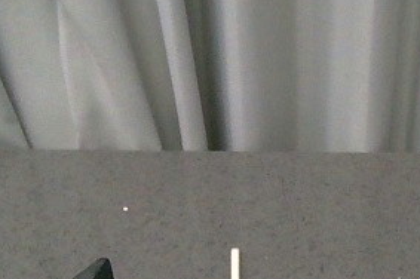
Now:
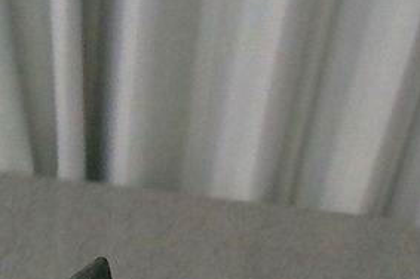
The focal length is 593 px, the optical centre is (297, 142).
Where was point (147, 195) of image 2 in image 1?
[267, 157]
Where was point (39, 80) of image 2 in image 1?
[154, 61]
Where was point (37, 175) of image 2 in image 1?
[165, 149]
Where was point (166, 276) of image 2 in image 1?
[295, 230]
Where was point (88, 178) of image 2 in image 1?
[210, 147]
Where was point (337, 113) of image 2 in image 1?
out of view
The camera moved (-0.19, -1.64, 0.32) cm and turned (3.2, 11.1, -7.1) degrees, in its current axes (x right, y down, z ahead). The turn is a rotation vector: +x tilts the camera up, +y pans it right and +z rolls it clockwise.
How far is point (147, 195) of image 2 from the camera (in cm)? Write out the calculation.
Match in image 1: (267, 157)
Lens distortion: small
With the camera's turn undone = (267, 157) rotated by (-3.2, -11.1, 7.1) degrees = (145, 180)
Parallax in y = 180 - 195 = -15 px
Pixels from centre = 180 - 142 = 38 px
Depth = (focal length * move down - pixels from centre * move ahead) / parallax = (593 * (-1.64) - 38 * 0.32) / (-15) = (-972.52 - 12.16) / (-15) = -984.68 / (-15) = 65.6 cm
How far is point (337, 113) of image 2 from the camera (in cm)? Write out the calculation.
Match in image 1: out of view, so can't triangulate
Depth by eye ≈ 68.0 cm
